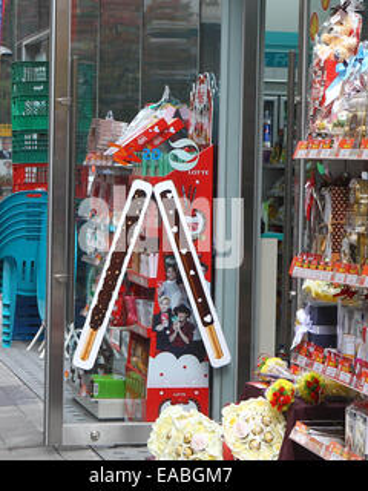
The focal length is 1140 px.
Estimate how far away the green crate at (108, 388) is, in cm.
647.7
